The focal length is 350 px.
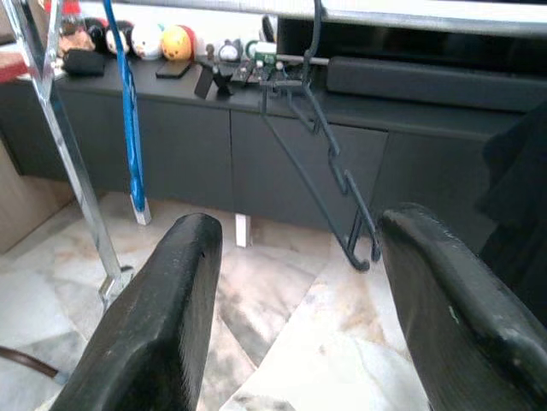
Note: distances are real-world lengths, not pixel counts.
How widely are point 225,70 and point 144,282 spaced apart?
1.05 meters

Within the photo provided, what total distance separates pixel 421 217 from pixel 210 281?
0.05 m

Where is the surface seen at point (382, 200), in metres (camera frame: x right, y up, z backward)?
(0.270, 0.011, -0.888)

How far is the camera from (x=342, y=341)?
37.73 inches

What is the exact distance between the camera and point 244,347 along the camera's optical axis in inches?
36.76

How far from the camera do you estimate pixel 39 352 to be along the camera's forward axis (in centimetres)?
89.4

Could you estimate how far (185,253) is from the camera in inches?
2.86

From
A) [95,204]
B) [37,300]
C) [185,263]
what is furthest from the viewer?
[37,300]

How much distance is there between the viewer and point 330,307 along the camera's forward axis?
104.4 cm

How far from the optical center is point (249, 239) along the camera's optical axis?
122.9 centimetres

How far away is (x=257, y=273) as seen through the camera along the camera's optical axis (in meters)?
1.14

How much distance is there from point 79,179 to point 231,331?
0.59 metres

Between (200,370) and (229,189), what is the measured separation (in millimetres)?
919

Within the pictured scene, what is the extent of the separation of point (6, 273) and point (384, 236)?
1.35 metres

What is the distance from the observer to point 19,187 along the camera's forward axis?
1149mm

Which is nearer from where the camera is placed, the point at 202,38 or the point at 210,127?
the point at 210,127

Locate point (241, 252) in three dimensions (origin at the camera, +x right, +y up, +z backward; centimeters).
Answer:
(-12.3, -16.3, -121.3)

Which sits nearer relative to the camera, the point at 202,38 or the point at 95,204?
the point at 95,204

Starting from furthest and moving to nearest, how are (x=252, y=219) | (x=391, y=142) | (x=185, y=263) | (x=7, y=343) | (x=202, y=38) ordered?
(x=252, y=219) → (x=202, y=38) → (x=7, y=343) → (x=391, y=142) → (x=185, y=263)

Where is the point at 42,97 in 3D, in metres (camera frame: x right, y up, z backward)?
(-0.338, 0.156, -0.498)

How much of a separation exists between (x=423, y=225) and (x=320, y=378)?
908 millimetres

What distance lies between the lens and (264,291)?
42.69 inches
